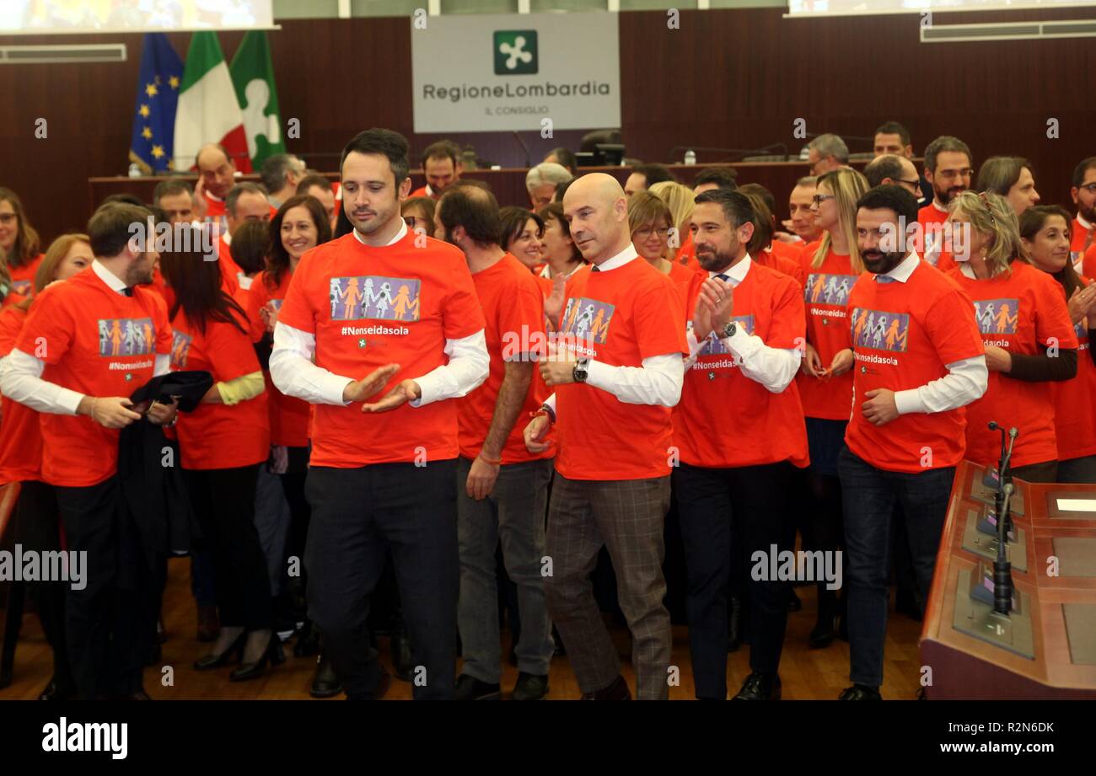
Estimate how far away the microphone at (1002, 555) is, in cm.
226.4
